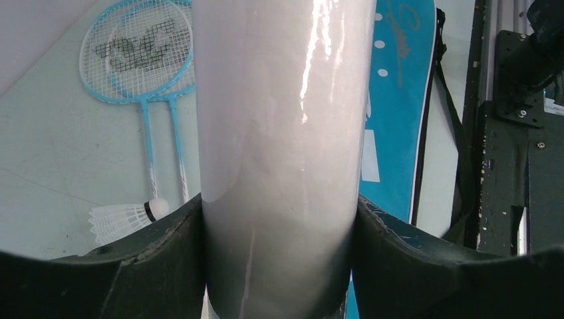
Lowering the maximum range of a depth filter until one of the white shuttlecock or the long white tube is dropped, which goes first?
the white shuttlecock
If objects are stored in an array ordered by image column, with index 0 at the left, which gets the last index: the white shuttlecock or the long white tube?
the long white tube
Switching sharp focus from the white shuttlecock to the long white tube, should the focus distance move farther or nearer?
nearer
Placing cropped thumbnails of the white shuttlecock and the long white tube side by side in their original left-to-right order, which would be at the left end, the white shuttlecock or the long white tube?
the white shuttlecock
